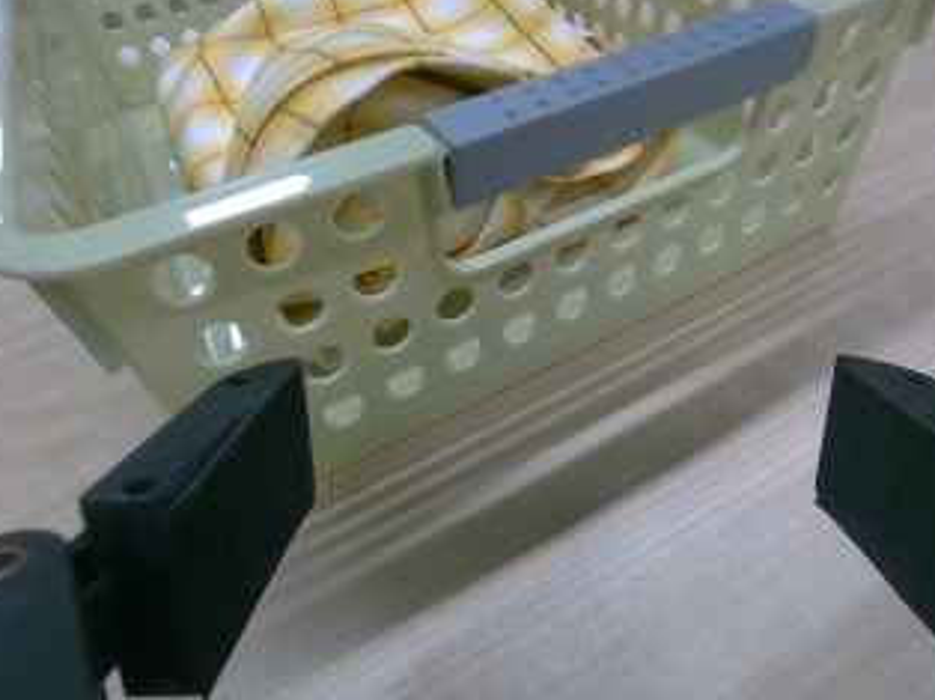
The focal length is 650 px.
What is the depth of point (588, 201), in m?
0.210
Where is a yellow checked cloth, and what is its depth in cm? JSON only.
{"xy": [329, 64], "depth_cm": 15.9}
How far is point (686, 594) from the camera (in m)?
0.129
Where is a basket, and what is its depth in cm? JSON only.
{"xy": [126, 248], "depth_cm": 8.5}
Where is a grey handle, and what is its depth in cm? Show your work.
Location: (534, 126)
Endpoints: (613, 51), (642, 139)
Span in the image = √((642 − 613)² + (139 − 51)²) = 93 px
Physical span ≈ 1.6 cm
Depth = focal length × physical span / span in the image = 650 × 1.6 / 93 = 11.2 cm
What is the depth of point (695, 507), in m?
0.143
